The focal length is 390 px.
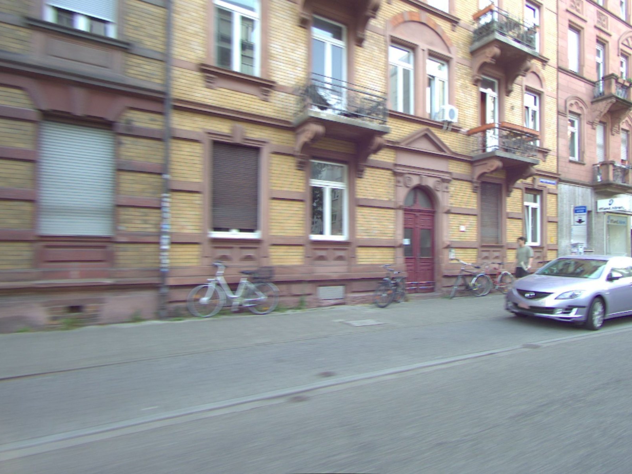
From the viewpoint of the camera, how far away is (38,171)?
753cm

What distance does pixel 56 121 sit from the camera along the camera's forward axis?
7.66m

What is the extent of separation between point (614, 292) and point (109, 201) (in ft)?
34.9

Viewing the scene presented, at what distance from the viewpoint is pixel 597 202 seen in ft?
53.8

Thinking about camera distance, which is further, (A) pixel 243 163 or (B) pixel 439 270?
(B) pixel 439 270

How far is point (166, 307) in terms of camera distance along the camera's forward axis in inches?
318

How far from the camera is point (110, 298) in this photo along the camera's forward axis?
7.69 meters

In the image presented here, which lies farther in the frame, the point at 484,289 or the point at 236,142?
the point at 484,289

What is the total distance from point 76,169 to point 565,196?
16.8 m

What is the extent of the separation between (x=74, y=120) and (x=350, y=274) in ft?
22.5

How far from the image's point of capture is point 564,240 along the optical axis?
15410mm

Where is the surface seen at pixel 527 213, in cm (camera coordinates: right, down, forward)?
(826, -90, 1475)

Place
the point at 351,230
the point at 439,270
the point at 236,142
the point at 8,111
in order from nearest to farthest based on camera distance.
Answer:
the point at 8,111, the point at 236,142, the point at 351,230, the point at 439,270

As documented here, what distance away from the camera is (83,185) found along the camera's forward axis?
309 inches

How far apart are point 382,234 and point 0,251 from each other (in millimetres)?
8387

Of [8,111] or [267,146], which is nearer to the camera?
[8,111]

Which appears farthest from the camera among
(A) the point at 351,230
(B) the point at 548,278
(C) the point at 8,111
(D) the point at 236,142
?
(A) the point at 351,230

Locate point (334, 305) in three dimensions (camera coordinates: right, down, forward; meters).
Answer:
(0.47, 1.65, 9.66)

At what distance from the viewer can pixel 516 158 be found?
1279 cm

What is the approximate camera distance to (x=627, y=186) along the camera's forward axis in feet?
55.4

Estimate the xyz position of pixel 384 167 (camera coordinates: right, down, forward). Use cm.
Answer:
(199, -192, 1112)

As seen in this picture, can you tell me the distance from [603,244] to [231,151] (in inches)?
674

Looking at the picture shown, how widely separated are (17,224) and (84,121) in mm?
2197
